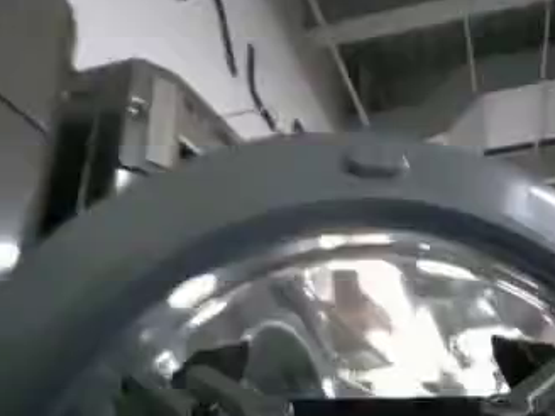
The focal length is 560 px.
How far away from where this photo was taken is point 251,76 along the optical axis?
10.631 feet

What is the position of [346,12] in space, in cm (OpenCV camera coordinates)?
(54.4, -152.6, 433.4)

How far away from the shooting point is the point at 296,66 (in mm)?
4149

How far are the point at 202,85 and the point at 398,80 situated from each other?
11.397 feet

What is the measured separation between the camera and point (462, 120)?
5261 millimetres

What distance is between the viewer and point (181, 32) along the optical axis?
98.70 inches

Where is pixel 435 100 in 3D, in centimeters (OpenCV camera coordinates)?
(156.5, -105.9, 536.4)

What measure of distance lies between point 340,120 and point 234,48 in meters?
2.446

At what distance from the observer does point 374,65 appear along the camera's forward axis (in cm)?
551.4

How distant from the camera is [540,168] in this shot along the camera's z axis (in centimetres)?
615.0

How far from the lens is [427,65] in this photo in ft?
17.877

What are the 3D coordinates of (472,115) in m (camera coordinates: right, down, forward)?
(1.945, -0.918, 5.361)

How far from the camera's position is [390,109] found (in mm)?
5511

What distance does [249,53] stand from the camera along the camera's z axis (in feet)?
10.695
